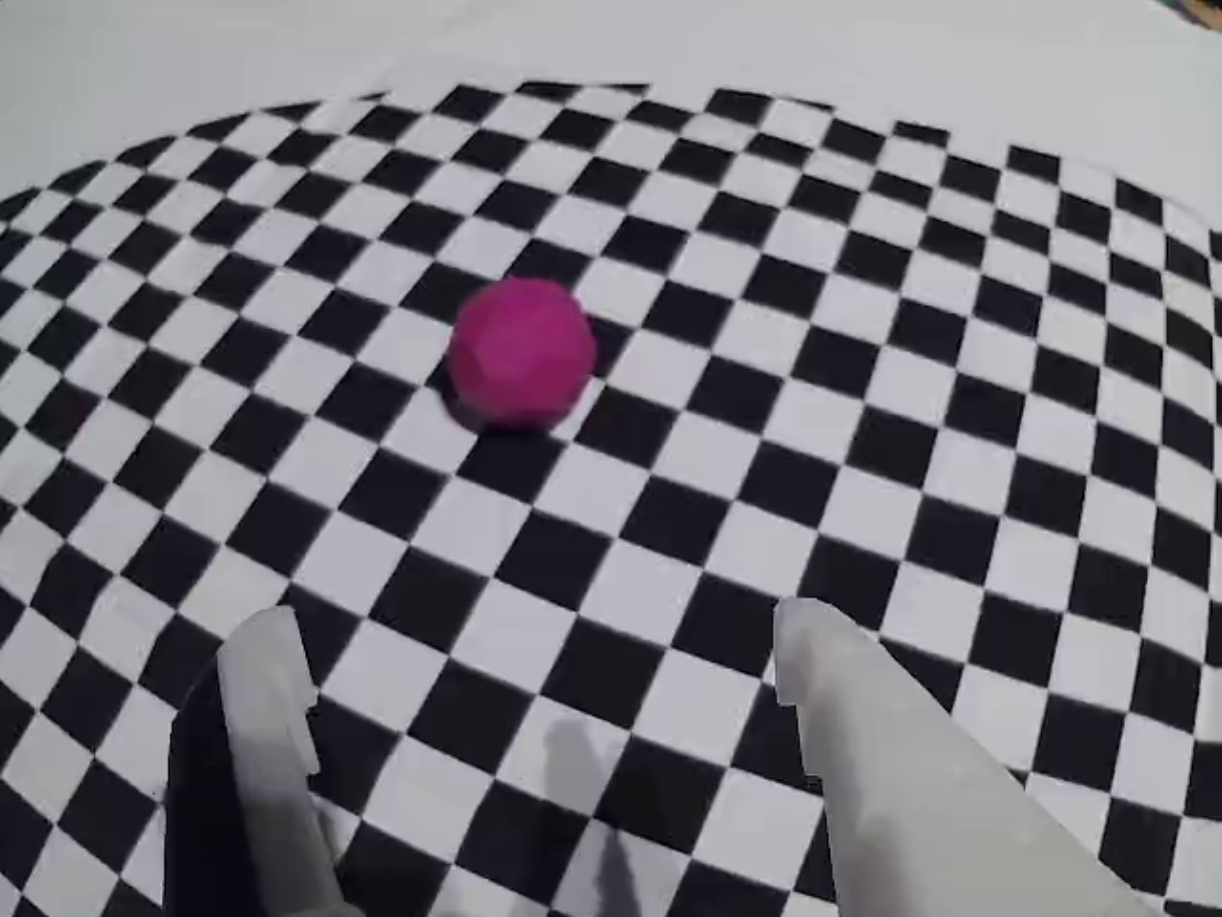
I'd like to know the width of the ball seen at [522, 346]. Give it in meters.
Best guess: 0.033m.
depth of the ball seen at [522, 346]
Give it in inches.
Looks like 8.7in.
